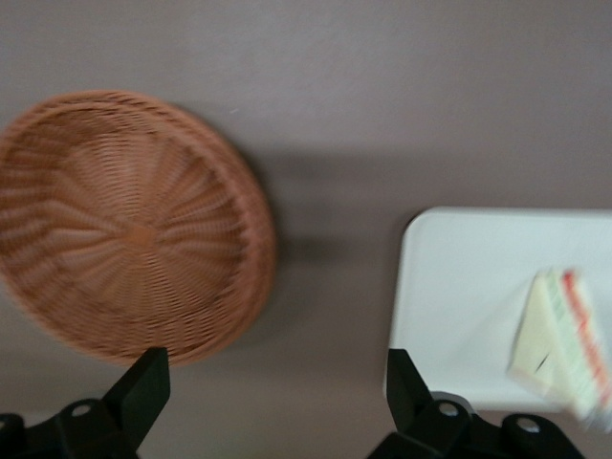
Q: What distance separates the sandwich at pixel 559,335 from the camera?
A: 397 millimeters.
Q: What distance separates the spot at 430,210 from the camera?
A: 405 millimeters.
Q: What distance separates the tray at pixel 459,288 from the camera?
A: 437 millimeters.
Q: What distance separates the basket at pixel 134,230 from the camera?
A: 410 millimeters.
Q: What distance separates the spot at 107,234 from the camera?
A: 412 millimeters.
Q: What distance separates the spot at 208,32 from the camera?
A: 351 millimeters.
